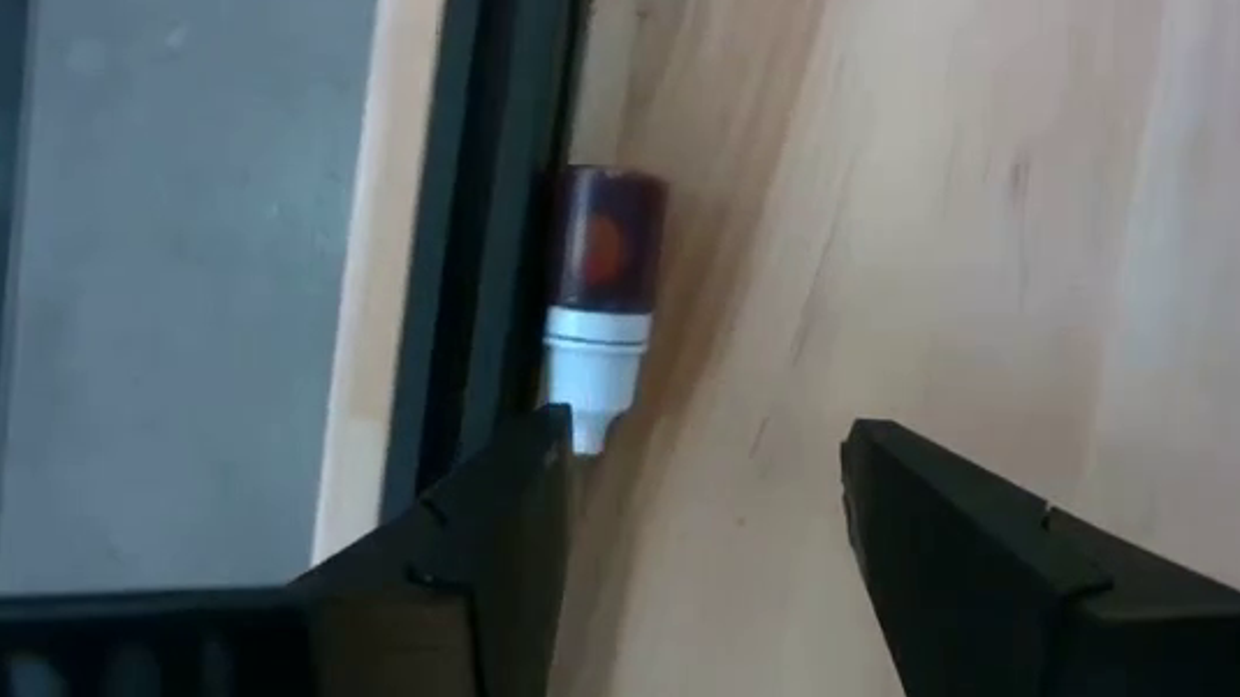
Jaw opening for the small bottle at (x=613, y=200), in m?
0.017 m
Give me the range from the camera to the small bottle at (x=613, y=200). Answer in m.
0.123 m
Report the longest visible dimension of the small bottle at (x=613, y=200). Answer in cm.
4.9 cm
